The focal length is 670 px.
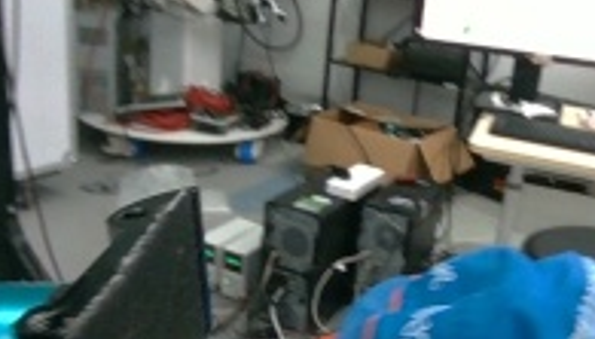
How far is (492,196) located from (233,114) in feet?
4.089

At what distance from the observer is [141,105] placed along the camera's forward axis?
3090 millimetres

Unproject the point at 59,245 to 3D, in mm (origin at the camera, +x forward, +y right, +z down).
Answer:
(2199, -746, 245)

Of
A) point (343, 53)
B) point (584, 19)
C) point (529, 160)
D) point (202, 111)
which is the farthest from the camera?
point (343, 53)

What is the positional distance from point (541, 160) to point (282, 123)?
6.854 ft

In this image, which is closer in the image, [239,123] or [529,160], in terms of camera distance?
[529,160]

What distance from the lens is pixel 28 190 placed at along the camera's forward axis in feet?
8.411

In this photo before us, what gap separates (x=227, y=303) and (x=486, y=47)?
3.321 ft

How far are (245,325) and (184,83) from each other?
64.66 inches

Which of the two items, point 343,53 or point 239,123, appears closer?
point 239,123

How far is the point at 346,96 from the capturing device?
354.7cm

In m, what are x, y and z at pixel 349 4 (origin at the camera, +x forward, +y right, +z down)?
(3.438, 0.275, -0.843)

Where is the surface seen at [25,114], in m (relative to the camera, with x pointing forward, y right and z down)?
(2.365, -0.903, -0.182)

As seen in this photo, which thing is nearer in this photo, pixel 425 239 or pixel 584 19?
pixel 584 19

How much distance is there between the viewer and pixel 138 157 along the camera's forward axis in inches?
119.47

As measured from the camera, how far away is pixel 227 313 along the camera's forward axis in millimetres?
1882

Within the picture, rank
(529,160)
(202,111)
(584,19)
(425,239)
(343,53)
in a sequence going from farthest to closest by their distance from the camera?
(343,53) > (202,111) > (425,239) > (584,19) > (529,160)

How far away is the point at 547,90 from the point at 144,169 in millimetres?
1786

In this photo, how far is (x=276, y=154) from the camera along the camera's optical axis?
10.622ft

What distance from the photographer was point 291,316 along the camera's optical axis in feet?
5.912

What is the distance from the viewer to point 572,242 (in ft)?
3.608

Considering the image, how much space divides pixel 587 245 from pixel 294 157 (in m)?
2.206

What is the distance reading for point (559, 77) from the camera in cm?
282.1
